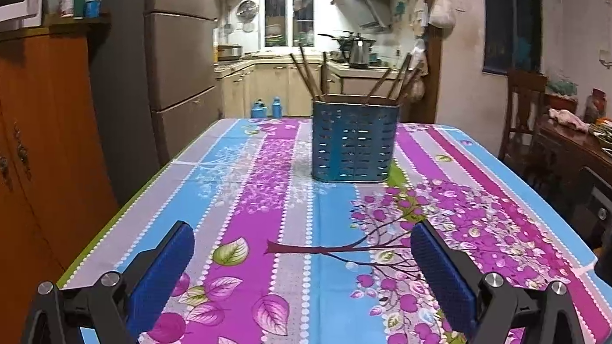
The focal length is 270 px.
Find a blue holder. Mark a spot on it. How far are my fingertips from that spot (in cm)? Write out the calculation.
Where the fingertips would meet: at (300, 214), depth ≈ 13.1 cm
Blue holder: at (354, 135), depth ≈ 44.5 cm
Ahead = object depth - fingertip depth = 44.5 - 13.1 = 31.4 cm
Right of the fingertips ≈ 8.9 cm
Down from the fingertips ≈ -4.9 cm
Distance = sqrt(ahead^2 + right^2 + down^2) = sqrt(31.4^2 + 8.9^2 + (-4.9)^2) = 33.0 cm
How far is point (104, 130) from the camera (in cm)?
88.2
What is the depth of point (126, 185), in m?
0.96
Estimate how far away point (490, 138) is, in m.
1.67
